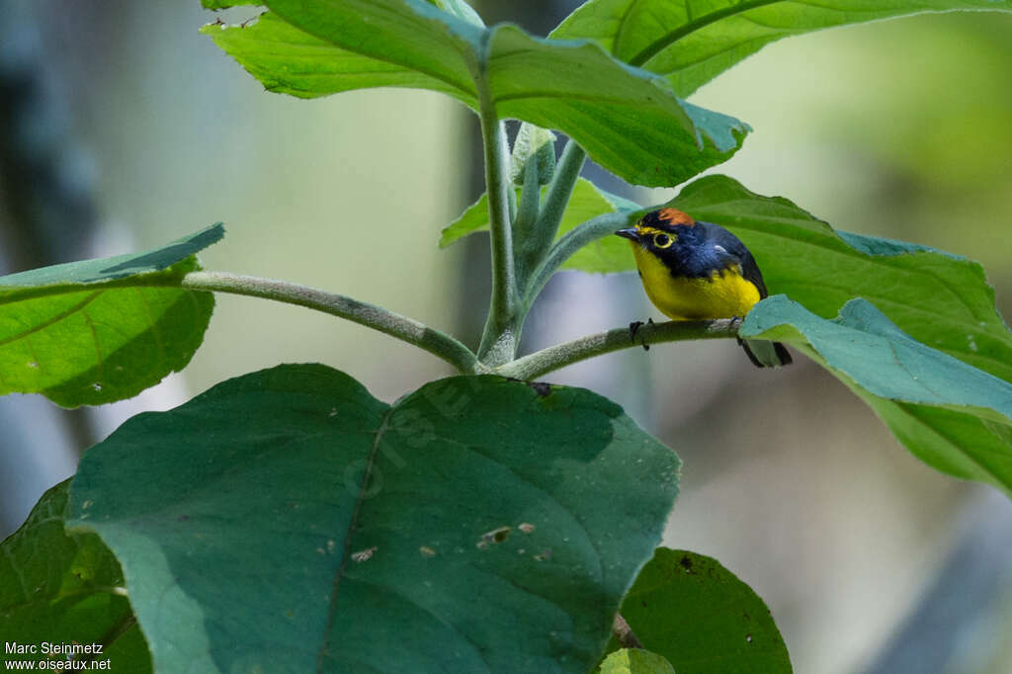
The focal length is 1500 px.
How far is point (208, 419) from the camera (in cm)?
59.6
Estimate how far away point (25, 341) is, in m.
0.691
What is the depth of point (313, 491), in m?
0.570
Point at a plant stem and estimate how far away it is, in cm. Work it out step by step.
Pixel: (340, 309)
Opposite edges: (188, 273), (479, 365)
Apparent size = √((479 - 188)² + (365 - 273)²) = 305 px
Actual size ≈ 12.7 cm
Distance from the camera = focal length · actual size / apparent size = 1500 · 12.7 / 305 = 62.5 cm
